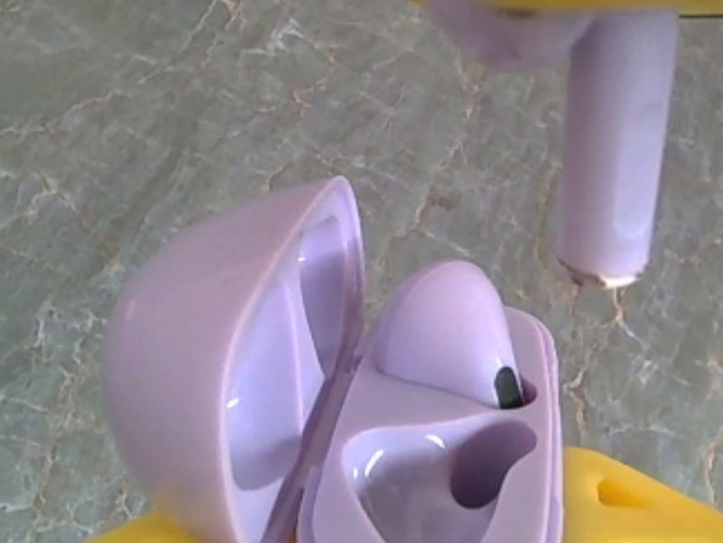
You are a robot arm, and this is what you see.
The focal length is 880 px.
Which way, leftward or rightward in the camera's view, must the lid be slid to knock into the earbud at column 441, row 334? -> rightward
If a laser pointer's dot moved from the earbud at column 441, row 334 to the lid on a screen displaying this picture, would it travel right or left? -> left
